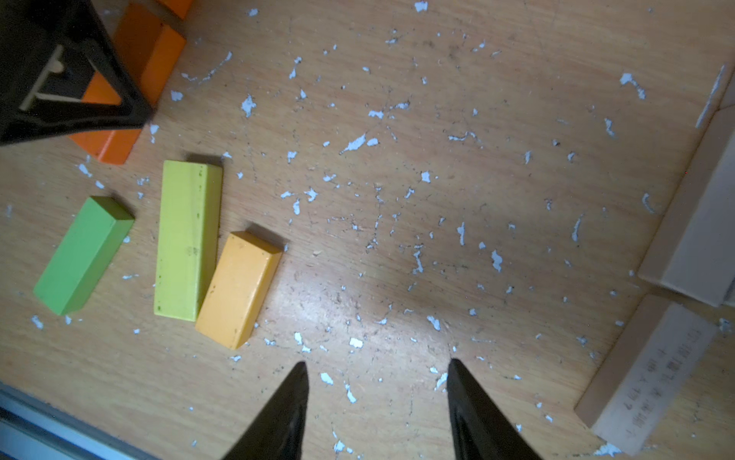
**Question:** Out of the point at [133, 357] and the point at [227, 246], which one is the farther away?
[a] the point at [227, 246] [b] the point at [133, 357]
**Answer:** [b] the point at [133, 357]

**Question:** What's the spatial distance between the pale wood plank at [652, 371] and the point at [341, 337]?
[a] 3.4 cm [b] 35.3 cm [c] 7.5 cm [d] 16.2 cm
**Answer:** [d] 16.2 cm

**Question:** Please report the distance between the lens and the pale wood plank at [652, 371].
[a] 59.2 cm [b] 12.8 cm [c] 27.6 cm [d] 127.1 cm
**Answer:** [b] 12.8 cm

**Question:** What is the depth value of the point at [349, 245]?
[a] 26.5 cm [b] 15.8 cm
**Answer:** [b] 15.8 cm

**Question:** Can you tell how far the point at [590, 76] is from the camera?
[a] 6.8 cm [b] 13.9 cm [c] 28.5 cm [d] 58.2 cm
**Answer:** [b] 13.9 cm

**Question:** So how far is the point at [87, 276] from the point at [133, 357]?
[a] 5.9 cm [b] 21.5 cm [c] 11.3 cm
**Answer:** [a] 5.9 cm

